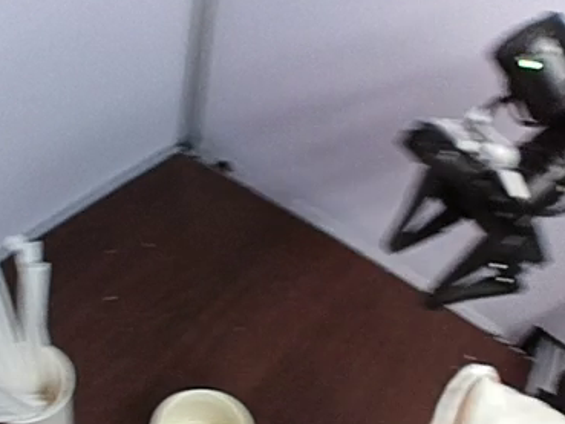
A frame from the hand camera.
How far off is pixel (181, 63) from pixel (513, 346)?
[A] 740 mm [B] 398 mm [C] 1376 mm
[A] 740 mm
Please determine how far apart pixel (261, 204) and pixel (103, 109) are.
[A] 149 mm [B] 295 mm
[B] 295 mm
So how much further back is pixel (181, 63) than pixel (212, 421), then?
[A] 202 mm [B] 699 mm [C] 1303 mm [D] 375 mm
[D] 375 mm
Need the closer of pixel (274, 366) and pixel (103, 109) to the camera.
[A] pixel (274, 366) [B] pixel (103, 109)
[A] pixel (274, 366)
